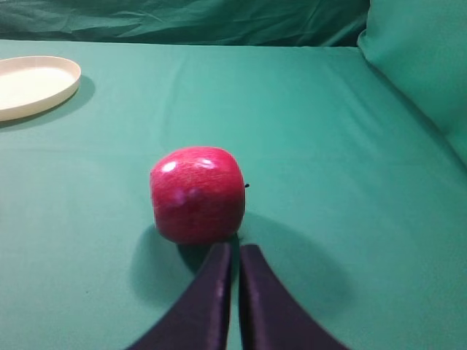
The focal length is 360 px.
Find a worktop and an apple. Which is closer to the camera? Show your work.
Worktop: pixel (307, 132), depth ≈ 43.0 cm
Apple: pixel (196, 193), depth ≈ 24.2 cm
Comparison: 24.2 < 43.0
Closer: apple
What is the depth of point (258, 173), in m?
0.367
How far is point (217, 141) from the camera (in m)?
0.415
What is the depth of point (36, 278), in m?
0.265
